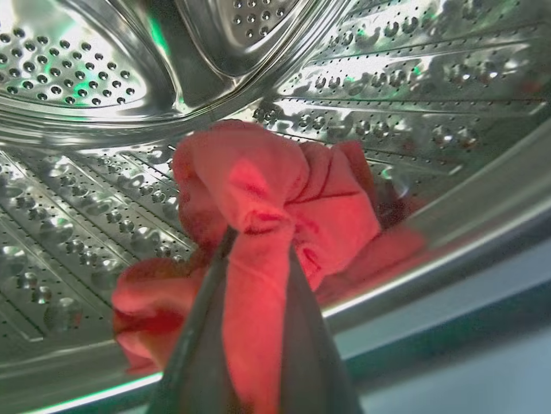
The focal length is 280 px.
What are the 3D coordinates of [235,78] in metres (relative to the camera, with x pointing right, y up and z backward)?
(-0.050, 0.161, -0.349)

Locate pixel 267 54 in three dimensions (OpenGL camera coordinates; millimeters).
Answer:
(-9, 184, -335)

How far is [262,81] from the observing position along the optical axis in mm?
356

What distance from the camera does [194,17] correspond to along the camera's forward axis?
273mm

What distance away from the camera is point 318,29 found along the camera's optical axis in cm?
32.1

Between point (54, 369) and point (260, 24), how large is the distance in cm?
33.8

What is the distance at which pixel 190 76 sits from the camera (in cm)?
32.4

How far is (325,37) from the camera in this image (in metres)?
0.317

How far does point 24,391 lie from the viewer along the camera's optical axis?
0.112m

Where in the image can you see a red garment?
(269, 195)

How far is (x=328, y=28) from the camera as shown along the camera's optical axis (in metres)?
0.313

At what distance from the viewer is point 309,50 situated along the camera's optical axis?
331 millimetres
